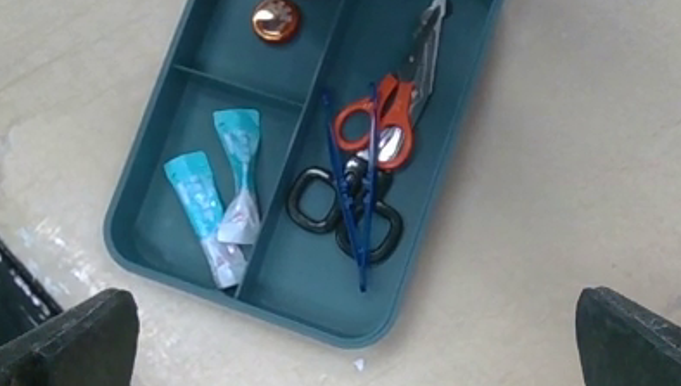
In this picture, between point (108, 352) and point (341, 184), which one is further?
point (341, 184)

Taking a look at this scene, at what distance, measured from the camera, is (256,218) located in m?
0.40

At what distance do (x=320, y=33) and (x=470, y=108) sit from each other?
0.301 feet

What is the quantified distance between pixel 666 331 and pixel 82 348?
3.62 inches

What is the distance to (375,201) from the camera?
15.39 inches

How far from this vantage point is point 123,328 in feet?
0.47

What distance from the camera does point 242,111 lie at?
0.41 m

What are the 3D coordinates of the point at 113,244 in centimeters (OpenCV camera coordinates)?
(-11.5, 2.7, 38.3)

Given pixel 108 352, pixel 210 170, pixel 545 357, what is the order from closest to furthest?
pixel 108 352 < pixel 545 357 < pixel 210 170

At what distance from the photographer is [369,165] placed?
0.39 metres

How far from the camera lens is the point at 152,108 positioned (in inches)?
15.44

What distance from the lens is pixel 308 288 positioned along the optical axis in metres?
0.39

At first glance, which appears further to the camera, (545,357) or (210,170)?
(210,170)

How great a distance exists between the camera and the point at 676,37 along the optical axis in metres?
0.39

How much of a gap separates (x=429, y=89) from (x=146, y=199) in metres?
0.16

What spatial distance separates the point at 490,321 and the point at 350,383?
0.08m

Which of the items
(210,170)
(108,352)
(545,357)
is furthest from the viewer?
(210,170)

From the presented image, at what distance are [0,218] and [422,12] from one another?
10.22 inches

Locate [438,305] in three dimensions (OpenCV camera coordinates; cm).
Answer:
(5.1, 5.8, 38.5)

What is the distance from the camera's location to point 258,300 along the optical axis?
39.5 cm

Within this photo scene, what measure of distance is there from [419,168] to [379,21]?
0.08m

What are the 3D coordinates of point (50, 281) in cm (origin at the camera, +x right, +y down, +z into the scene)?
(-15.8, 4.9, 41.4)
